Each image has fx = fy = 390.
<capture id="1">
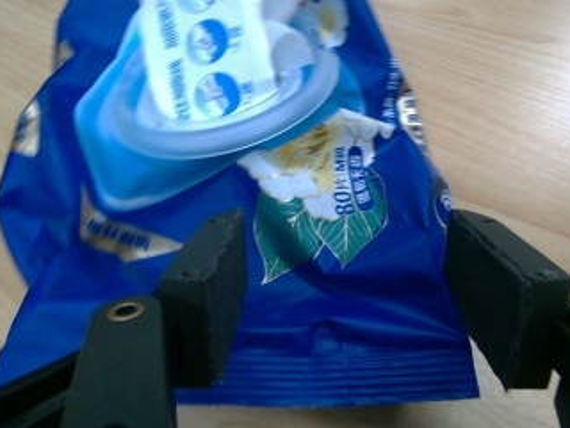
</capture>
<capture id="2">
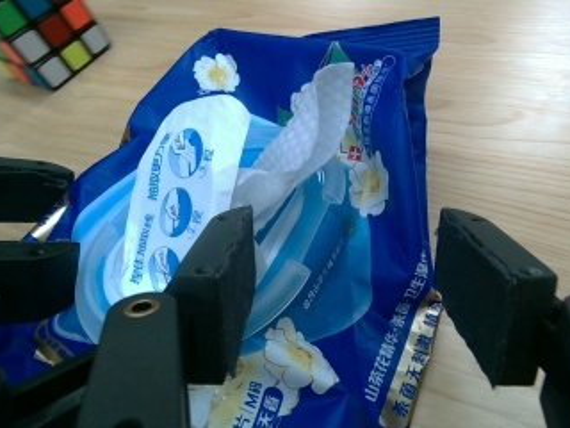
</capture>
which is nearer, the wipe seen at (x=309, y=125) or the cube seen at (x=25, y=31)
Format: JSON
{"value": "wipe"}
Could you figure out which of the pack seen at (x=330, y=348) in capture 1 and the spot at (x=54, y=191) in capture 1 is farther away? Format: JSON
{"value": "spot at (x=54, y=191) in capture 1"}
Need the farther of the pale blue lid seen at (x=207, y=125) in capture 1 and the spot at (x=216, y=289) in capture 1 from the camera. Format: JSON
{"value": "pale blue lid seen at (x=207, y=125) in capture 1"}
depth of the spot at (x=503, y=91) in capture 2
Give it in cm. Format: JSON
{"value_cm": 18.4}
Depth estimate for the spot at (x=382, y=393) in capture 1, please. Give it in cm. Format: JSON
{"value_cm": 9.0}
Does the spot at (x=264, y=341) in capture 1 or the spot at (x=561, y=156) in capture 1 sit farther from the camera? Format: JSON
{"value": "spot at (x=561, y=156) in capture 1"}
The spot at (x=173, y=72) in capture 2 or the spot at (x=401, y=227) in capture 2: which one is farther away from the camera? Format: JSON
{"value": "spot at (x=173, y=72) in capture 2"}
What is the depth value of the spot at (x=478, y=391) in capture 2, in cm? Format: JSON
{"value_cm": 11.5}
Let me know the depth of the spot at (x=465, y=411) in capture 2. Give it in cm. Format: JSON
{"value_cm": 11.3}
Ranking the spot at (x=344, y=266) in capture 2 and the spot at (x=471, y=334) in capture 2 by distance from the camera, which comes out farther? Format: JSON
{"value": "spot at (x=344, y=266) in capture 2"}
